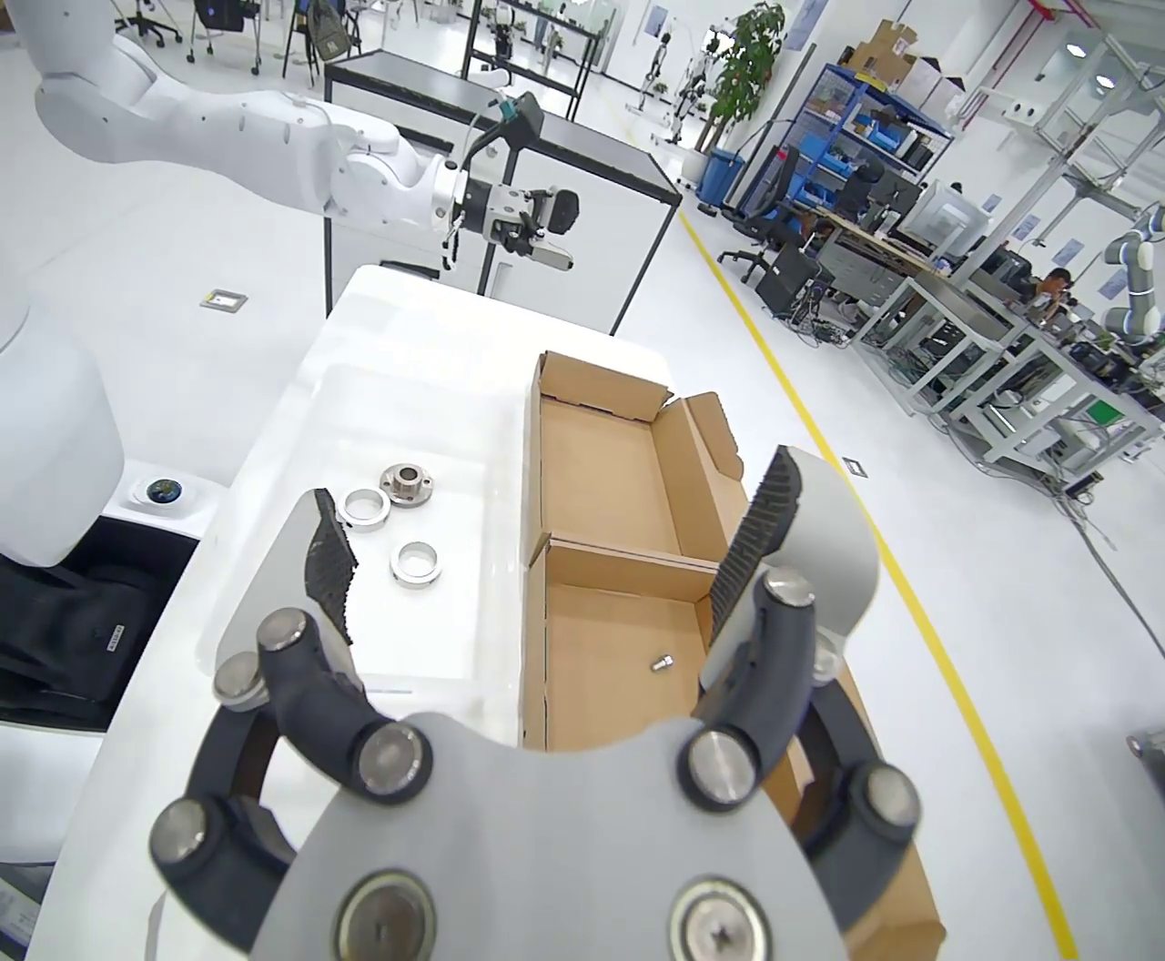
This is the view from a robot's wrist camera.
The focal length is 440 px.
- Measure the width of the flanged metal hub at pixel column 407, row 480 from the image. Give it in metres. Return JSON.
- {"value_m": 0.053}
